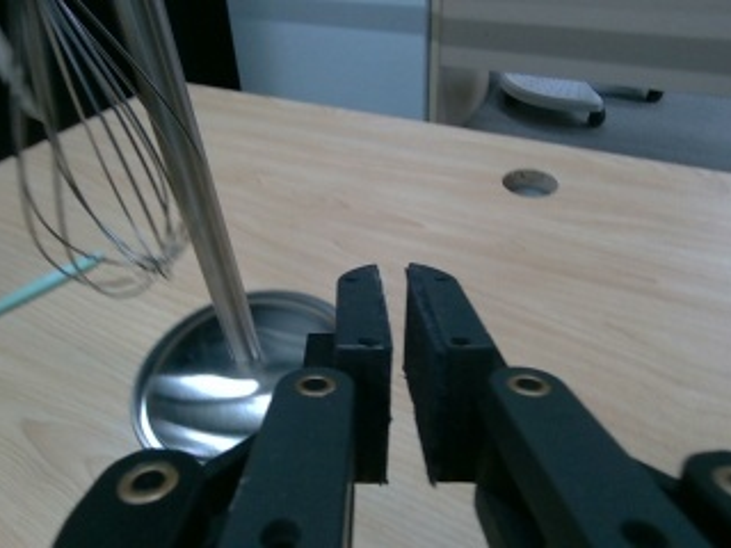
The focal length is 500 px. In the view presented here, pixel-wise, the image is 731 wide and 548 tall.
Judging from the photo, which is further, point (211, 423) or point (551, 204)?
point (551, 204)

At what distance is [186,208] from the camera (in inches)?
8.73

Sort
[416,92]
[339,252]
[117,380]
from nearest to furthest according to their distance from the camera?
1. [117,380]
2. [339,252]
3. [416,92]

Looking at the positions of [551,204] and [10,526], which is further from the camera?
[551,204]

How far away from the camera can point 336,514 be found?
0.153 feet

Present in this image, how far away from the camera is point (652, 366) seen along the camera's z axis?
11.78 inches

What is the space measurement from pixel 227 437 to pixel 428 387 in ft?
0.71

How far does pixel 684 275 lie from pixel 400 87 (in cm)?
135.3

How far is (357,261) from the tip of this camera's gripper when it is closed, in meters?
0.27

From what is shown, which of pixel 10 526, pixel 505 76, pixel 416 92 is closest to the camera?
pixel 10 526

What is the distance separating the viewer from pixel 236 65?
1.70 metres

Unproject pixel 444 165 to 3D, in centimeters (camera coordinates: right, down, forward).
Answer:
(7.7, -10.7, 49.3)

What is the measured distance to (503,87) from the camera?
193.4 centimetres

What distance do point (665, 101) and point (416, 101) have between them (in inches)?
41.20

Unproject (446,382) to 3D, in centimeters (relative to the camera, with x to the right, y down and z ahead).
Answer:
(1.2, 1.7, 7.6)

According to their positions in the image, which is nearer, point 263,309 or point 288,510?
point 288,510

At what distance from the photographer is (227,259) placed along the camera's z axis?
0.811 feet

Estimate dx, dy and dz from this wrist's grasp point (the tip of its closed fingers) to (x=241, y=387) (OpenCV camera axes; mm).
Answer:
(-78, 60, 175)

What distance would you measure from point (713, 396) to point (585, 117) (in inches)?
71.10

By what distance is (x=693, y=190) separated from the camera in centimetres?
43.7

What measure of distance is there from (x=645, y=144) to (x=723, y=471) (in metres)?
1.91

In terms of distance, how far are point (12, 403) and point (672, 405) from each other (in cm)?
38.9

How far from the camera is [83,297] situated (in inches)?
14.52

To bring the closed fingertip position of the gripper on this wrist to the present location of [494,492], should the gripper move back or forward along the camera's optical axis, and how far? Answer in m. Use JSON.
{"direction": "back", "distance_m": 0.042}

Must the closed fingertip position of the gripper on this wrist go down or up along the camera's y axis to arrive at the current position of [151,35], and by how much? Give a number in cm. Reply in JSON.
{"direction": "up", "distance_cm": 9.2}

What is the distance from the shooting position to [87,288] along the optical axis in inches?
14.88

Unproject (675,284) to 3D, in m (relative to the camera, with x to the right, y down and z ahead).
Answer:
(0.215, 0.007, 0.350)
